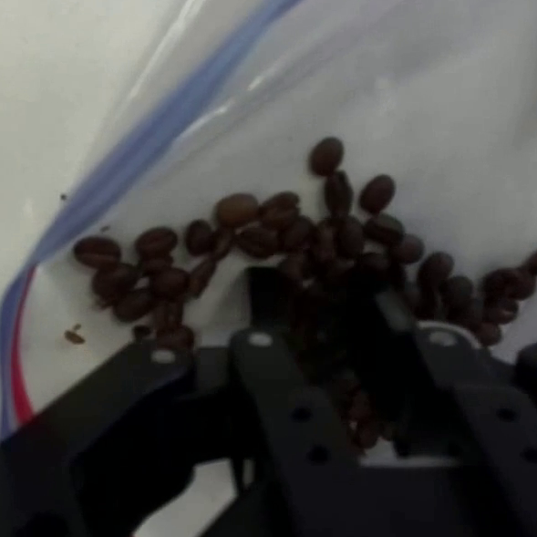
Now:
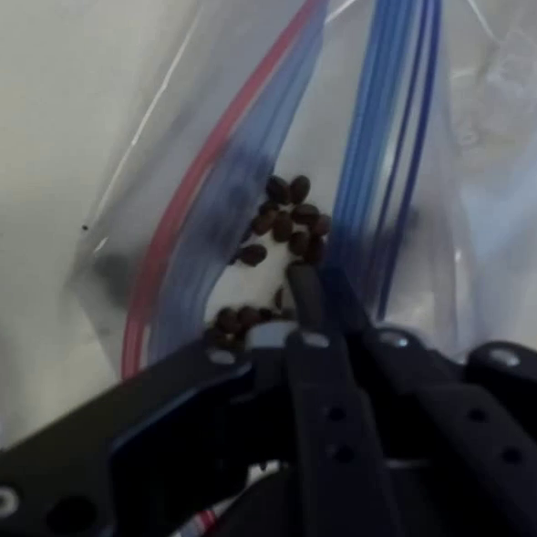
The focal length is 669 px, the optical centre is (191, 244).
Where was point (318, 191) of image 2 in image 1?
[407, 200]
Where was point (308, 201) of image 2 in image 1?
[390, 211]
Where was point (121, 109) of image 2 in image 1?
[126, 46]
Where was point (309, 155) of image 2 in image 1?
[402, 147]
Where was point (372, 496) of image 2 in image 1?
on the gripper
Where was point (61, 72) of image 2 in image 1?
out of view
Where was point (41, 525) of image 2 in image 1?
on the gripper
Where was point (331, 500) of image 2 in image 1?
on the gripper
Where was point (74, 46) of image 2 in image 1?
out of view
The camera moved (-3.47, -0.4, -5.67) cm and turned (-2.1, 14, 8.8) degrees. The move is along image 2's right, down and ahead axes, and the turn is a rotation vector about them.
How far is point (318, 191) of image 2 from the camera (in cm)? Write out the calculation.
Match in image 1: (407, 200)
Lens distortion: small
With the camera's turn undone = (407, 200) rotated by (2.1, -14, -8.8) degrees = (227, 159)
Parallax in x = 227 - 318 = -91 px
Pixels from centre = 227 - 191 = 36 px
Depth = (focal length * move right - pixels from centre * move ahead) / parallax = (669 * (-3.47) - 36 * (-5.67)) / (-91) = (-2321.43 - (-204.12)) / (-91) = -2117.31 / (-91) = 23.3 cm
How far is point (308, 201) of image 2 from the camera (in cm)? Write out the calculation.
Match in image 1: (390, 211)
Lens distortion: small
With the camera's turn undone = (390, 211) rotated by (2.1, -14, -8.8) degrees = (213, 171)
Parallax in x = 213 - 308 = -95 px
Pixels from centre = 213 - 191 = 22 px
Depth = (focal length * move right - pixels from centre * move ahead) / parallax = (669 * (-3.47) - 22 * (-5.67)) / (-95) = (-2321.43 - (-124.74)) / (-95) = -2196.69 / (-95) = 23.1 cm
